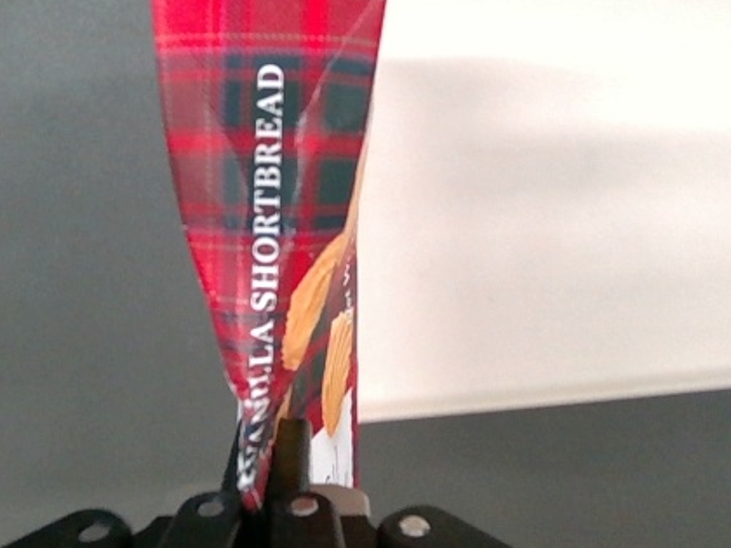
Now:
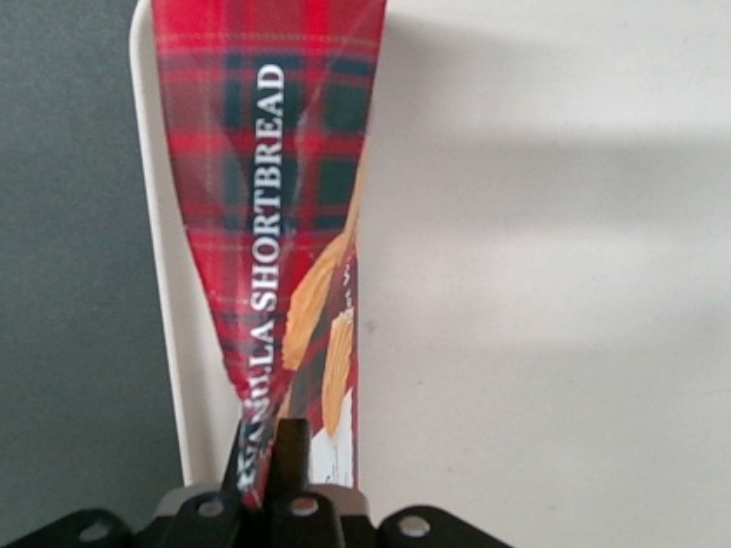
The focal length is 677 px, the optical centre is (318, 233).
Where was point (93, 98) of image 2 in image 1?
hidden
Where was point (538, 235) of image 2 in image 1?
[470, 107]
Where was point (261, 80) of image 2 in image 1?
moved
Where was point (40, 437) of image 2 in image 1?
[140, 262]
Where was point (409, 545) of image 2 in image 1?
on the gripper
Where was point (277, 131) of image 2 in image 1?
moved
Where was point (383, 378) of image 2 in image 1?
[370, 210]
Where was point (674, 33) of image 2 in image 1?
out of view
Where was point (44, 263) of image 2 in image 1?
[141, 139]
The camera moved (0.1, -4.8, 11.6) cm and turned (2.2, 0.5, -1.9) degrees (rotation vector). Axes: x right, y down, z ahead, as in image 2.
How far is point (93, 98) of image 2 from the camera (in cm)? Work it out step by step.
Same point in image 1: hidden, so can't triangulate
Depth by eye: about 21.6 cm
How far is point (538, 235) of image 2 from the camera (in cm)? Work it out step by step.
Same point in image 1: (470, 107)
Lens distortion: small
With the camera's turn undone = (470, 107) rotated by (-2.2, -0.5, 1.9) degrees = (467, 139)
Parallax in y = 139 - 235 = -96 px
Pixels from centre = 139 - 233 = -94 px
Depth = (focal length * move down - pixels from centre * move ahead) / parallax = (677 * (-4.8) - (-94) * 11.6) / (-96) = (-3249.6 - (-1090.4)) / (-96) = -2159.2 / (-96) = 22.5 cm
